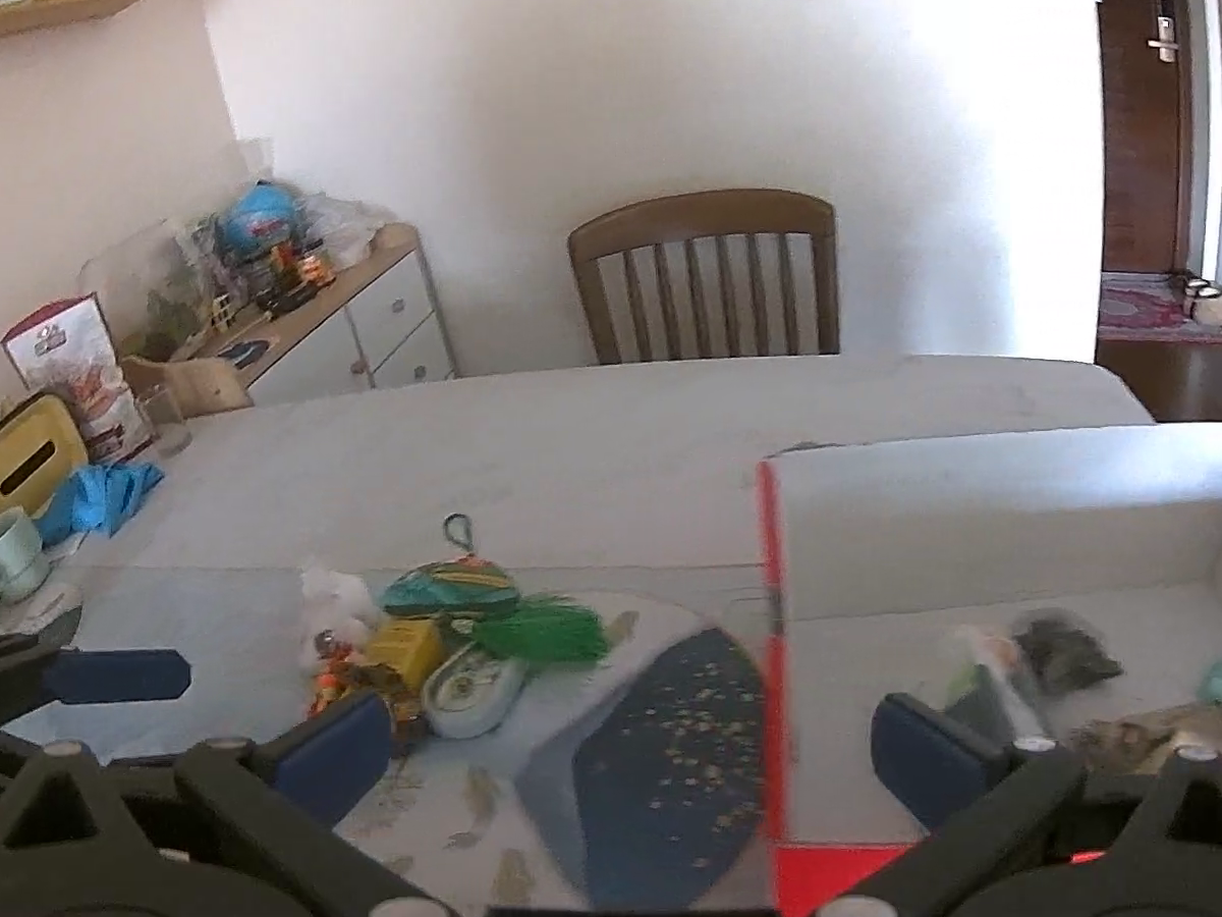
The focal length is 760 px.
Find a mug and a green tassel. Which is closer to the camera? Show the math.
Mug: at (9, 565), depth ≈ 58.2 cm
Green tassel: at (547, 630), depth ≈ 43.2 cm
Compare the depths: 43.2 < 58.2
Answer: green tassel
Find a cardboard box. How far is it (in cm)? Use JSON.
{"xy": [1180, 538], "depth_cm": 34.9}
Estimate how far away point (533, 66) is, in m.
1.13
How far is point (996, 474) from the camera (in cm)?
34.9
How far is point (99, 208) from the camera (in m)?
0.94
